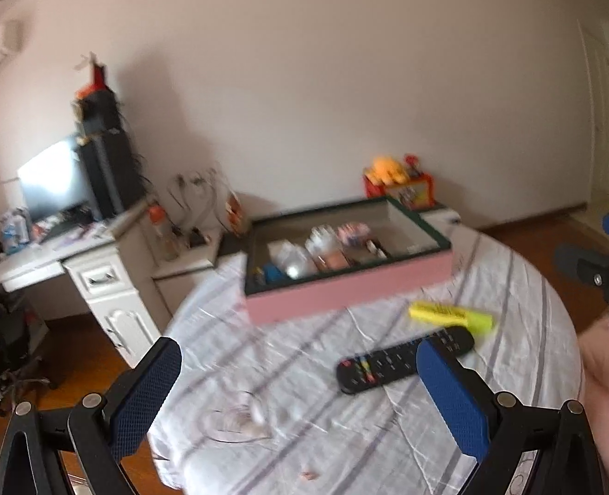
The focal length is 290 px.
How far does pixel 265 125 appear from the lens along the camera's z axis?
4.264ft

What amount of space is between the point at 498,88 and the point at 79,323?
11.072 feet

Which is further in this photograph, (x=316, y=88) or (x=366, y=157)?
(x=366, y=157)

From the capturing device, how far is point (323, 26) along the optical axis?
1121mm

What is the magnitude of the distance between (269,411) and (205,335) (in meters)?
0.147

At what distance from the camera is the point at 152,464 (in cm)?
72.0

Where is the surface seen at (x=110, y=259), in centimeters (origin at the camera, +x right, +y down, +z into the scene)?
(-72.1, 3.9, 88.8)

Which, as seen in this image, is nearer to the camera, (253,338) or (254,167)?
(253,338)

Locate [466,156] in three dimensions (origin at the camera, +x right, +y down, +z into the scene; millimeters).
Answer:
(1012, -572, 1517)

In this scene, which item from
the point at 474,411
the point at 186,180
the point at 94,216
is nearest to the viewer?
the point at 474,411

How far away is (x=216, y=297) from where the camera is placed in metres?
0.416

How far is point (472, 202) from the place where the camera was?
1657mm

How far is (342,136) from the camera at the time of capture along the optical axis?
1378mm

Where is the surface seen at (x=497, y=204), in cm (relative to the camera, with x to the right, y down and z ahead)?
(139.2, -31.6, 170.0)

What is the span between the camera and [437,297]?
1.105 ft

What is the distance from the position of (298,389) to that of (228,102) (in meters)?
1.330

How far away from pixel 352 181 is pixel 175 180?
92.6cm

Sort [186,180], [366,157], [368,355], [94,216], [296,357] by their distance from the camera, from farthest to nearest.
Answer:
[366,157], [186,180], [94,216], [296,357], [368,355]

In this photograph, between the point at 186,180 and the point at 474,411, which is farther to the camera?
the point at 186,180

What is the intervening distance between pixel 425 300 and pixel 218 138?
1.260m

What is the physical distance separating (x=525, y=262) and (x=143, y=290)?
4.002 feet

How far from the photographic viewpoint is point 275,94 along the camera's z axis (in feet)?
4.077

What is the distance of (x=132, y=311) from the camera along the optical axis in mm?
1004
